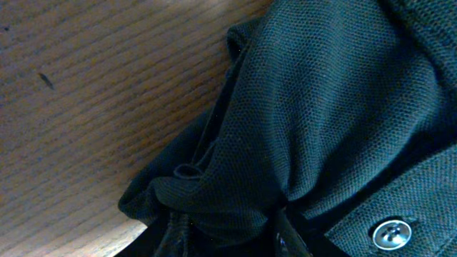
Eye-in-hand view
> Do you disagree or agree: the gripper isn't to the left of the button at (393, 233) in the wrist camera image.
disagree
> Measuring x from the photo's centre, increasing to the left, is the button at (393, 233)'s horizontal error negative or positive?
negative
